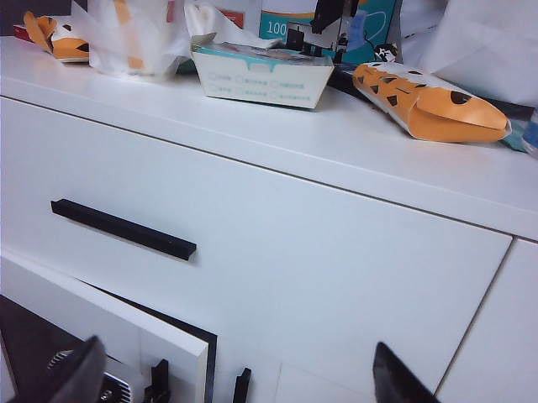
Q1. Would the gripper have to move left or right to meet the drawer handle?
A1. left

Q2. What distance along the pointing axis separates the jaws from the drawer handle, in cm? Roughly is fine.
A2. 22 centimeters

